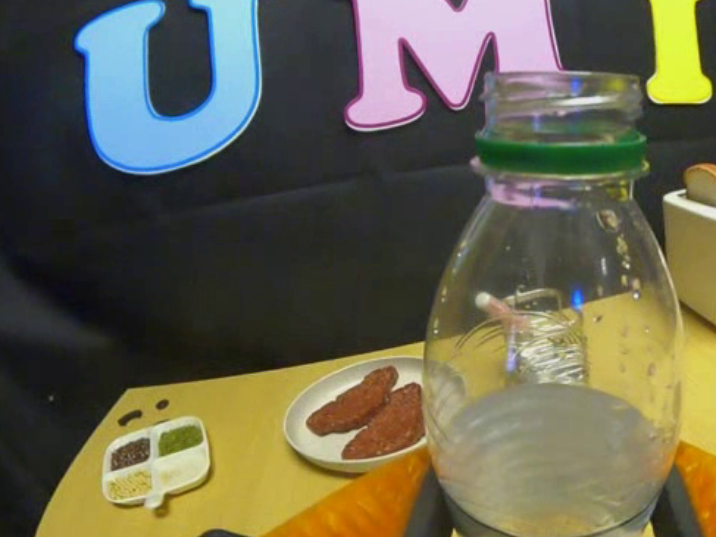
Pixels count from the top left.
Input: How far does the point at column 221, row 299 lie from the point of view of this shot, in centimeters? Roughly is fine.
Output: About 68 centimeters
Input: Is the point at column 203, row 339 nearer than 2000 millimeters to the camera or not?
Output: Yes
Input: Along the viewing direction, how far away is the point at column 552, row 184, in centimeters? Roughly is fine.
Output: About 8 centimeters
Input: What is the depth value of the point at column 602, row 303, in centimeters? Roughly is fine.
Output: About 8 centimeters
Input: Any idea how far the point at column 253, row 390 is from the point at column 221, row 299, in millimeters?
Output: About 150 millimeters
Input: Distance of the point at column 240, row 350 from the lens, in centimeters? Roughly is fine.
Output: About 71 centimeters
